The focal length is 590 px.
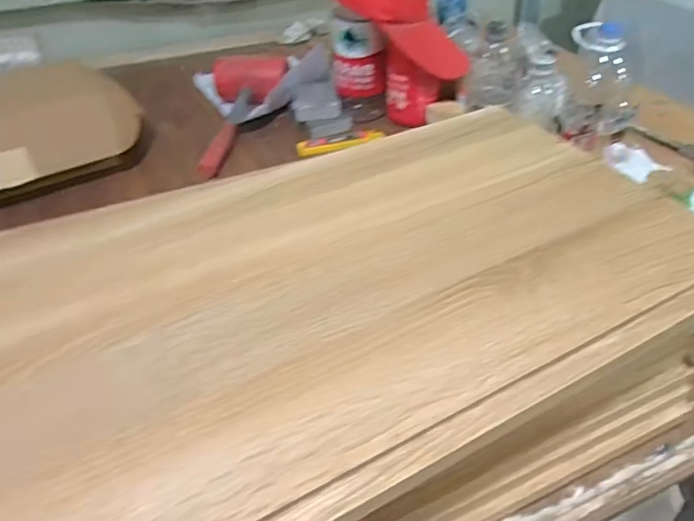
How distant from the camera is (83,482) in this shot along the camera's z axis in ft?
1.12

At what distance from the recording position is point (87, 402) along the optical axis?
38.1 cm

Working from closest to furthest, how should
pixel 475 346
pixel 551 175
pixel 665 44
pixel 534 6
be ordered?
pixel 475 346 → pixel 551 175 → pixel 665 44 → pixel 534 6

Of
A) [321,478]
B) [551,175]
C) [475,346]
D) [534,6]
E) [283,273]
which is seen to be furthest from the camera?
[534,6]

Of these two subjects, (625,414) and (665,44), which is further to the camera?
(665,44)

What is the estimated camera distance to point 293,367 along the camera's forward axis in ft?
1.29

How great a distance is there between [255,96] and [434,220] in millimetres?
590

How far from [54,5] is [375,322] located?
1265 millimetres

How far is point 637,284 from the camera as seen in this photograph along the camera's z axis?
1.433ft

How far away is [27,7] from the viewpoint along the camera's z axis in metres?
1.28

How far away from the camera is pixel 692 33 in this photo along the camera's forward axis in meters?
1.33

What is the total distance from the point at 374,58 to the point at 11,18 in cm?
86.9

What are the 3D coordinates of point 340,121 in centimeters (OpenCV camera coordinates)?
(-1.0, -22.6, 94.8)

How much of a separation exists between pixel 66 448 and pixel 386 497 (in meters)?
0.19

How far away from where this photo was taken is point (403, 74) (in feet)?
3.00

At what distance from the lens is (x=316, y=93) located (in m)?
0.95

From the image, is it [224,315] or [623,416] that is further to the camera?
[623,416]

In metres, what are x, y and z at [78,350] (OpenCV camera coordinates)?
(-0.186, 0.062, 0.419)

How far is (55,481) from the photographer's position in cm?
34.3

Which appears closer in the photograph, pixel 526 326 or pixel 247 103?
pixel 526 326

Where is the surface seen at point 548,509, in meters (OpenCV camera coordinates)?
(0.157, 0.194, 0.456)

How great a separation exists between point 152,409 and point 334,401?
0.11 meters

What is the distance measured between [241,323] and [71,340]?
122 mm
